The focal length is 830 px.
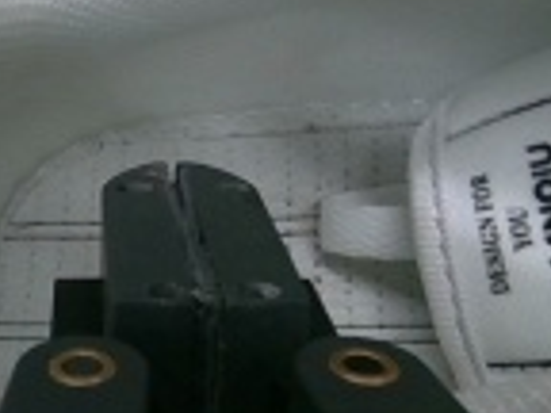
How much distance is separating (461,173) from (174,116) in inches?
2.05

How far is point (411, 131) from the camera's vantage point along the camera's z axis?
14.2cm

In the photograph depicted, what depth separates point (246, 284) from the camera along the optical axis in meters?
0.08

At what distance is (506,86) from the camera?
0.401 feet

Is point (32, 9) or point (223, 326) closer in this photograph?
point (223, 326)

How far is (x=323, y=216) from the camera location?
0.14m

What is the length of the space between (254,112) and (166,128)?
0.052ft

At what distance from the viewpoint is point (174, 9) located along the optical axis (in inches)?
4.45

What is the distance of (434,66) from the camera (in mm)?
134

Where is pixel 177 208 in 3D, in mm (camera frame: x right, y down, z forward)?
(-11, 0, 94)

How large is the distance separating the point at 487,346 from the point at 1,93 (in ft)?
0.25

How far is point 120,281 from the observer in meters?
0.08

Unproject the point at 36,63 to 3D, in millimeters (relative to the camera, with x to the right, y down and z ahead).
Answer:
(-36, -22, 122)

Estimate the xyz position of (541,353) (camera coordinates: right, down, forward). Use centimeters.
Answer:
(3.0, 1.7, 10.6)

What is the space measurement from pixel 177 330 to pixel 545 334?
1.92 inches

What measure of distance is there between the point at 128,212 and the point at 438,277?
0.05 metres

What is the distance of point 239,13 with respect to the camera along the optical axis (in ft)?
0.39

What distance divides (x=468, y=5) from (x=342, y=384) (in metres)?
0.07

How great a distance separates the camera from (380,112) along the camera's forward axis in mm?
144
